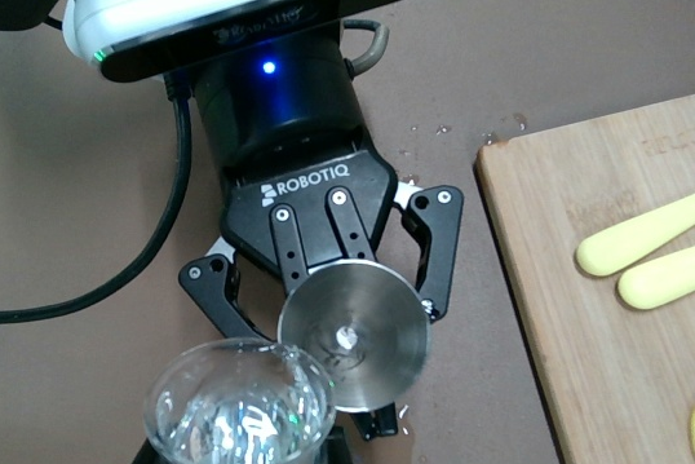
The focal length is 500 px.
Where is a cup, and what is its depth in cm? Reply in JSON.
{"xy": [239, 411], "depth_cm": 14.5}
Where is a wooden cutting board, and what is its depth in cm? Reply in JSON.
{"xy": [615, 365], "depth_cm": 25.0}
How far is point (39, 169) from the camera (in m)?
0.379
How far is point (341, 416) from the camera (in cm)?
28.8
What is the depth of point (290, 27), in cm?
16.5
